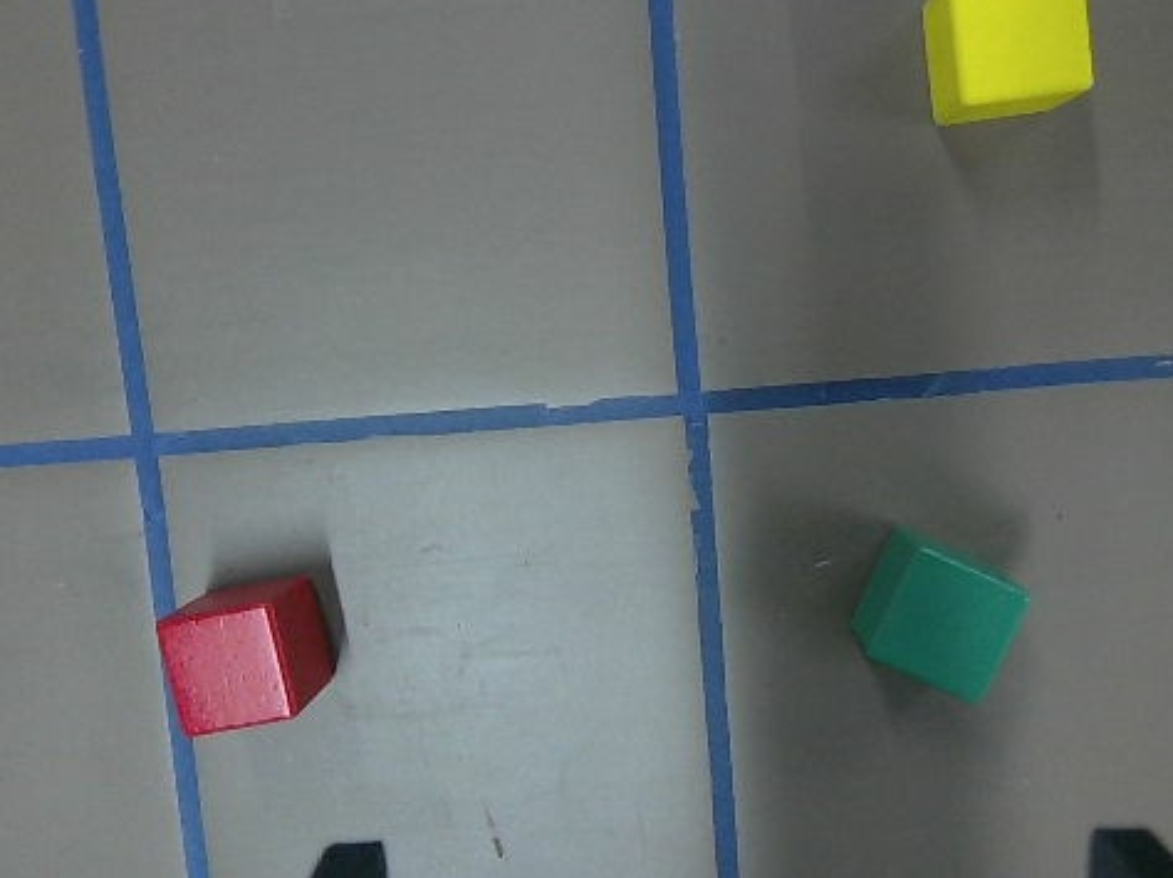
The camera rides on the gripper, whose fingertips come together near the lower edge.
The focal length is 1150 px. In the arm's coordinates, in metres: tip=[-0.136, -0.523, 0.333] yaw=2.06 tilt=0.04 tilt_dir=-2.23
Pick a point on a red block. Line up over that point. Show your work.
Red block: at (246, 654)
Spot straight below the gripper: (689, 524)
Gap right in the picture ≈ -0.177 m
Gap up in the picture ≈ -0.042 m
Picture right, in the arm's axes = (cos(yaw), sin(yaw)) = (cos(2.06), sin(2.06)) = (-0.470, 0.883)
Picture up, in the arm's axes = (-sin(yaw), cos(yaw)) = (-0.883, -0.470)
Move = gap right · picture right + gap up · picture up = -0.177 · (-0.470, 0.883) + (-0.042) · (-0.883, -0.470) = (0.120, -0.137) m
Target = tip + move = (-0.136, -0.523) + (0.120, -0.137) = (-0.016, -0.660) m
Length of the move = √(0.120² + (-0.137)²) = 0.182 m
Already lined up (within 0.02 m)? 0.182 ≥ 0.02, so no
